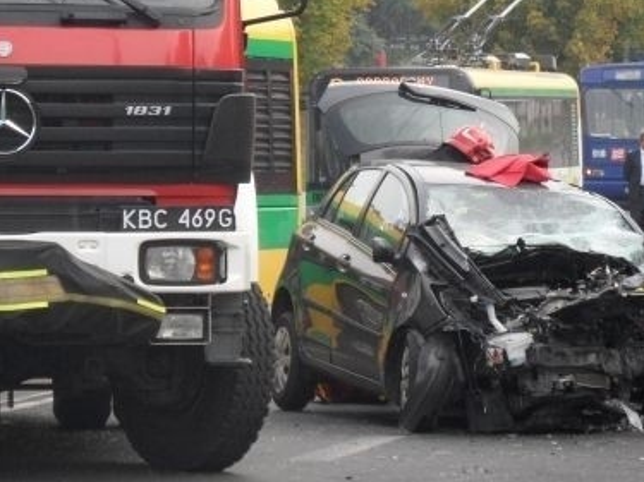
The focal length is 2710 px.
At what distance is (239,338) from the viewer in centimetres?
1175

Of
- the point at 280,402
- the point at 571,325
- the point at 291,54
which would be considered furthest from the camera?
the point at 291,54

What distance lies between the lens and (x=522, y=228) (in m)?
15.4

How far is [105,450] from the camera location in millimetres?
13994

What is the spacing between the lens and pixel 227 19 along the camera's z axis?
11.6m

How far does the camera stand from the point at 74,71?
11310mm

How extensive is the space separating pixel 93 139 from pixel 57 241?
0.46 m

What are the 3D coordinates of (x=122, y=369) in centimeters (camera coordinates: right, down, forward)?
(-90, 58, 1220)

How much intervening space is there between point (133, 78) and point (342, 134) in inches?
956

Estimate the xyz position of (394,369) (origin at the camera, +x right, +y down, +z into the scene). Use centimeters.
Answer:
(41, 73, 1543)

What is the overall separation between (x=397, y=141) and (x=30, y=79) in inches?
939

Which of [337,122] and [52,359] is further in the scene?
[337,122]

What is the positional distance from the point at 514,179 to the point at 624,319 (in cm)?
150

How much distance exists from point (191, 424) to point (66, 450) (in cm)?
149

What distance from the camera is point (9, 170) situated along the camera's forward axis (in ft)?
37.1

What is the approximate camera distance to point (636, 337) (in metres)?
14.9

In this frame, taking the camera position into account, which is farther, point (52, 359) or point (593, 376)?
point (593, 376)

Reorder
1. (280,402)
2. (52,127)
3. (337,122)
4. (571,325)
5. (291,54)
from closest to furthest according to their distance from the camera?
(52,127) → (571,325) → (280,402) → (291,54) → (337,122)

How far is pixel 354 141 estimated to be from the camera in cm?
3546

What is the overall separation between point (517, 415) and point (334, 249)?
199 cm

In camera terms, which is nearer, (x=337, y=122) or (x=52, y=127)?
(x=52, y=127)

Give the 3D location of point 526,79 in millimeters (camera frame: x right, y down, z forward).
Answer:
(3201, -2529, 42431)

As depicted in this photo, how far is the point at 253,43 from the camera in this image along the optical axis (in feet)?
70.2
